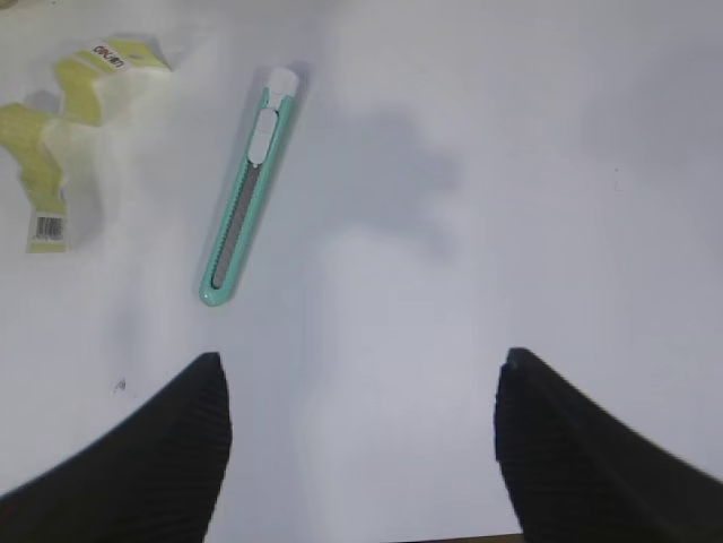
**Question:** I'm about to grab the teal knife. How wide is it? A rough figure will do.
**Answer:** The real width of the teal knife is roughly 18 mm.

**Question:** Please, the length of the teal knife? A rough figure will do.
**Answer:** The longest side of the teal knife is approximately 126 mm.

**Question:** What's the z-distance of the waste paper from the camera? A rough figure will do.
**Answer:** The distance between the lens and the waste paper is 277 mm.

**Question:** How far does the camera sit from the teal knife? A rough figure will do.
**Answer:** The teal knife sits 284 mm from the camera.

